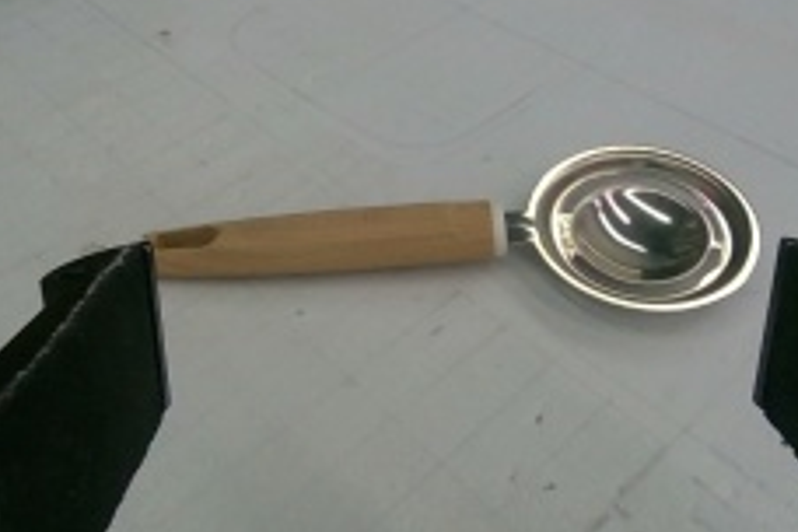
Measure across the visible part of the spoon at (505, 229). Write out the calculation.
Real span ≈ 18.9 cm
Endpoints: (176, 229), (754, 229)
Span in pixels = 754 - 176 = 578 px
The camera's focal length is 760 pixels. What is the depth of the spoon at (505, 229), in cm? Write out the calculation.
Distance from the camera = focal length × real span / span in pixels = 760 × 18.9 / 578 = 24.9 cm
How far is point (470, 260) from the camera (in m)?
0.25
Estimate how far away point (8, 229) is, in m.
0.28
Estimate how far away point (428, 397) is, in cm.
21.8
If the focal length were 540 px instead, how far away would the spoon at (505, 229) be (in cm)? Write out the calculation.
Distance from the camera = focal length × real span / span in pixels = 540 × 18.9 / 578 = 17.7 cm
